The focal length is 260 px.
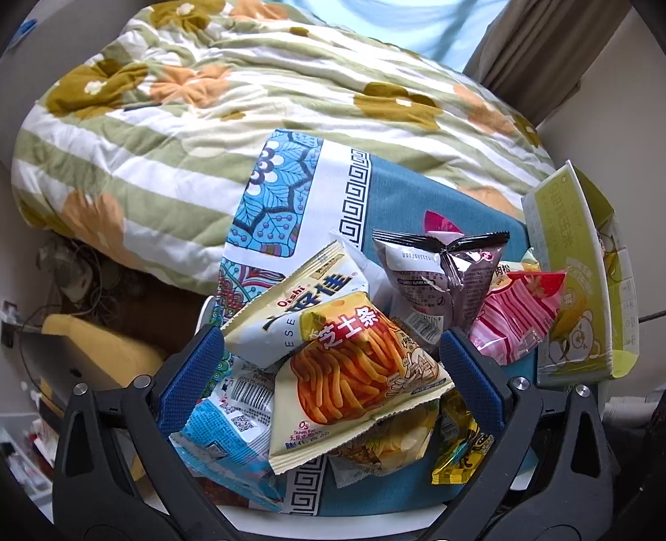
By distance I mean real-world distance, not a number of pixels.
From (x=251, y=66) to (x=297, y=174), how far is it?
0.644m

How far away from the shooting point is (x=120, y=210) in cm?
40.7

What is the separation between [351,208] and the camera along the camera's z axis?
27.7 centimetres

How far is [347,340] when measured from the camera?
12.3cm

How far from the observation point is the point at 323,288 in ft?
0.539

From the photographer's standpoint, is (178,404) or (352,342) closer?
(178,404)

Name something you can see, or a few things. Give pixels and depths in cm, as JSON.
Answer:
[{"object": "green floral quilt", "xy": [206, 107], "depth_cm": 52.1}, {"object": "pink striped bag", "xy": [517, 316], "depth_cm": 16.4}, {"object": "dark purple bag", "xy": [441, 274], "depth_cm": 16.7}]

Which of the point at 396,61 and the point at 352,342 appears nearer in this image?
the point at 352,342

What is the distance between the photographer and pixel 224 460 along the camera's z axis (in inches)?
4.71

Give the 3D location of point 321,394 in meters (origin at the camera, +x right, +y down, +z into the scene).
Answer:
(-0.006, 0.064, 0.122)

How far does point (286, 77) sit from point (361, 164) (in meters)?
0.548

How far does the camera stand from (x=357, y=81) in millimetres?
626

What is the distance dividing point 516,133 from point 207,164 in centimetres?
110.6

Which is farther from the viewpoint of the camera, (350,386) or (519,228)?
(519,228)

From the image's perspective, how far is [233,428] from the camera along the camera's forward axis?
0.127m

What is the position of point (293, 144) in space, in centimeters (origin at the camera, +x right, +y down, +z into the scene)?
(-4.8, -15.3, 28.6)

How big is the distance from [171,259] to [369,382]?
0.485 meters

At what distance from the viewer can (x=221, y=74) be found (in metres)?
0.557
